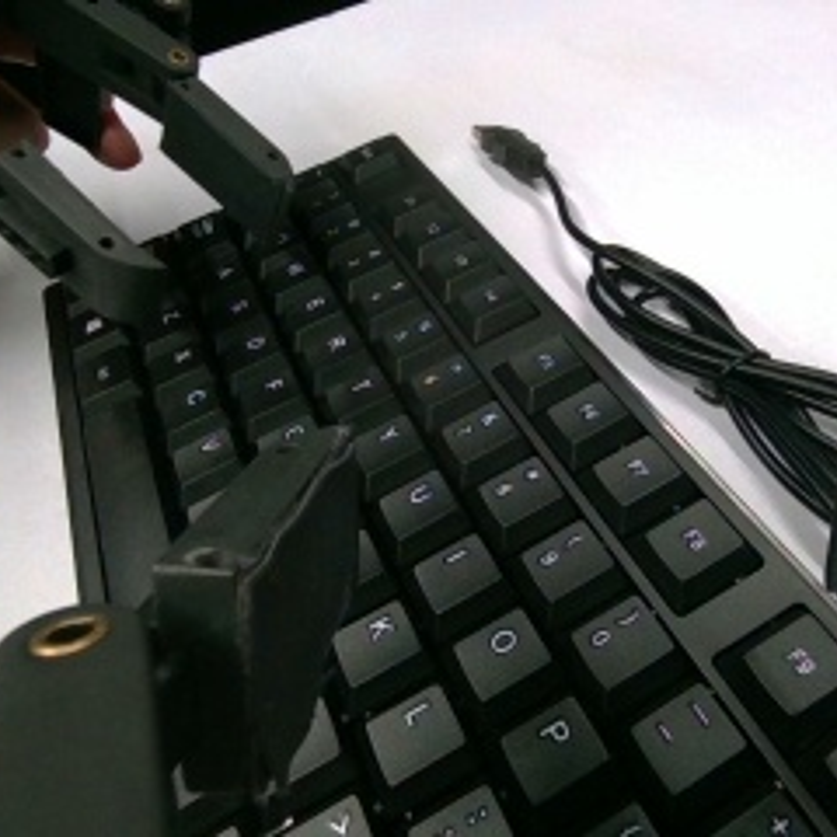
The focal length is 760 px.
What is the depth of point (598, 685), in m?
0.127
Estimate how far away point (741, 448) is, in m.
0.180
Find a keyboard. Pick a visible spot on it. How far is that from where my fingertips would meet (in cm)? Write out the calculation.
Where the fingertips would meet: at (578, 463), depth ≈ 11.2 cm
Keyboard: at (608, 678), depth ≈ 12.6 cm
Forward = object depth − fingertip depth = 12.6 − 11.2 = 1.4 cm
Right of the fingertips ≈ 0.6 cm
Down from the fingertips ≈ 3.7 cm
Distance = √(forward² + right² + down²) = √(1.4² + 0.6² + 3.7²) = 4.0 cm
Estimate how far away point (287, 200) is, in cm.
19.7
